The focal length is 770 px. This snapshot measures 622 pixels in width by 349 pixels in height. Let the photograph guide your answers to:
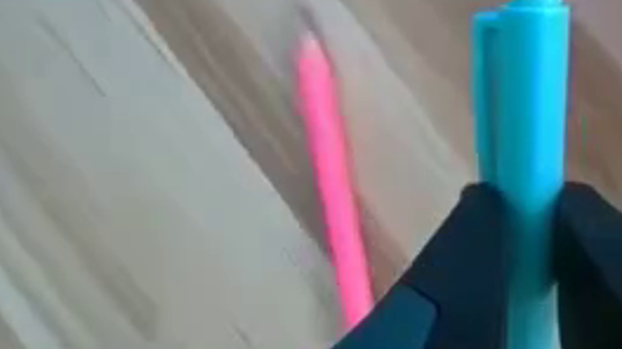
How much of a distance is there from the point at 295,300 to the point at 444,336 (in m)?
0.145

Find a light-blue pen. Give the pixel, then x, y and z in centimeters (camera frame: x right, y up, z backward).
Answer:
[526,67], at (2.6, 1.3, -9.0)

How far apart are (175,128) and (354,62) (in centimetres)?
5.2

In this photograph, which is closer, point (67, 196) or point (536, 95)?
point (536, 95)

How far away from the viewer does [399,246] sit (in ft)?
0.646

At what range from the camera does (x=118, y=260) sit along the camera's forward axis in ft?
0.735

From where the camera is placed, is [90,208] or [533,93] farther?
[90,208]

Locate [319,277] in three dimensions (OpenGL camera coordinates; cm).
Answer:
(0.3, -2.6, -20.5)

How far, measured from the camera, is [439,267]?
0.258ft

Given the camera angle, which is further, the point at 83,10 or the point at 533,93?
the point at 83,10

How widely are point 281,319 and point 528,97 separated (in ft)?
0.436

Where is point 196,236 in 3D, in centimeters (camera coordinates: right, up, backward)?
(-2.9, -1.6, -21.5)

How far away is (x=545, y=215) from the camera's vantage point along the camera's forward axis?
0.095m

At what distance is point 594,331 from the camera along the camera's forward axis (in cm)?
7.5

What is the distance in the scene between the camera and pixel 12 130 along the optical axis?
0.229 meters

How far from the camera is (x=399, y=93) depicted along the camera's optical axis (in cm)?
19.1

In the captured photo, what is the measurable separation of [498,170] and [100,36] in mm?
149

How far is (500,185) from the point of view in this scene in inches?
3.81
